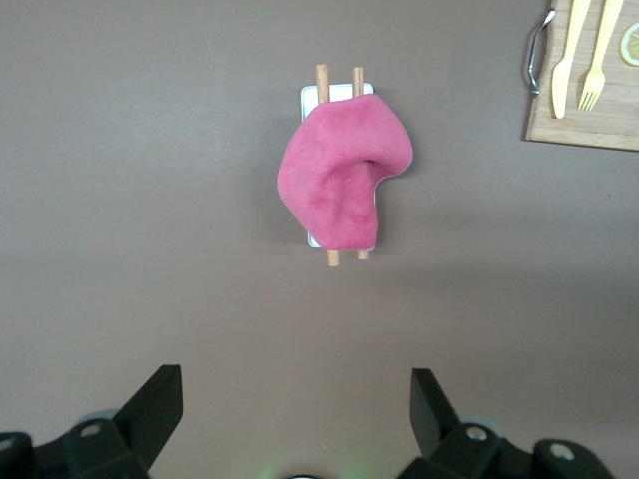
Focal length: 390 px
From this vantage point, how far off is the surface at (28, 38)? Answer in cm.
approx. 58.0 cm
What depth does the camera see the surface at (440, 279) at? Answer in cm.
approx. 62.3 cm
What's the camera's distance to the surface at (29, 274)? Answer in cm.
approx. 64.8 cm
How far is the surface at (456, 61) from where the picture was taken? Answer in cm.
approx. 56.3 cm
